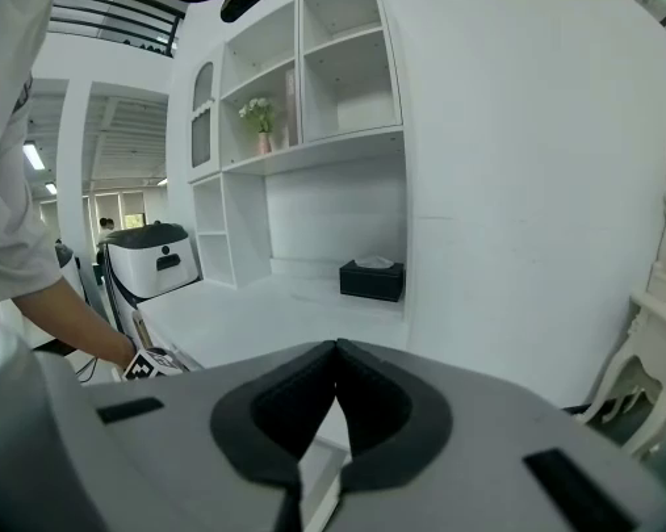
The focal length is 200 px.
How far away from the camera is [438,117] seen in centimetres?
49.9

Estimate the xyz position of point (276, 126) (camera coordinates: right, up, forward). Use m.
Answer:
(-0.254, 0.607, 0.735)

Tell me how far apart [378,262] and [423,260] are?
0.171 meters

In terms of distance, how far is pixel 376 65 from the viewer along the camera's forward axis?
454 mm

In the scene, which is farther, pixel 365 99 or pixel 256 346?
pixel 365 99

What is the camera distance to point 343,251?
806 mm

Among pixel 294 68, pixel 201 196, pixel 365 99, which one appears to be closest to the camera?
pixel 294 68

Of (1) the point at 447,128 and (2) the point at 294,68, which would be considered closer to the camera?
(2) the point at 294,68

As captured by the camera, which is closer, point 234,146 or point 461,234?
point 461,234

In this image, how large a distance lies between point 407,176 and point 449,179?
25.8 cm

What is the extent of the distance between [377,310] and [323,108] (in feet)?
2.249

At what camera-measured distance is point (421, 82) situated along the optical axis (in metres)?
0.472

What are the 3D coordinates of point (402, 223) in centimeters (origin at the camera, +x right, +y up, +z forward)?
(24.8, 14.8, 67.2)

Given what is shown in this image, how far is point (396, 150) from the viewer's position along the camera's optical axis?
557mm

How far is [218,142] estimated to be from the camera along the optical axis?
633 mm

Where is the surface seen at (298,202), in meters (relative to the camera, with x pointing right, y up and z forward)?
(-0.151, 0.275, 0.835)

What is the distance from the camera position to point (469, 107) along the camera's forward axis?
442mm

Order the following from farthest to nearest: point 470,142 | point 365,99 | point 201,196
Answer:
point 201,196 > point 365,99 > point 470,142

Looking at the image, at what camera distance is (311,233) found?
85.0cm

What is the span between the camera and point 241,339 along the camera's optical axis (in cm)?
49.6

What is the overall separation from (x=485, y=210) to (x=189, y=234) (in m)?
1.741

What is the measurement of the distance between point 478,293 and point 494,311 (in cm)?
10.3

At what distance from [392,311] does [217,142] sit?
88.7 cm
